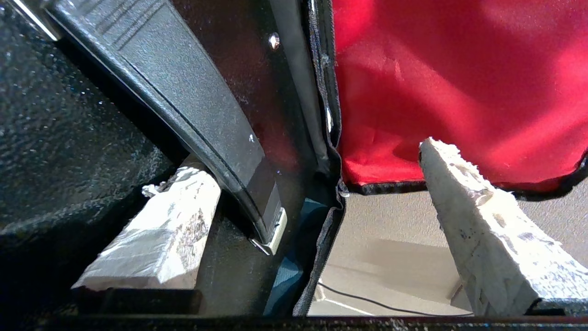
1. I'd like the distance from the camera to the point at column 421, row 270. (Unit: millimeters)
approx. 467 millimeters
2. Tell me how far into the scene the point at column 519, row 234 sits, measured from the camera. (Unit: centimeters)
approx. 6.9 centimeters
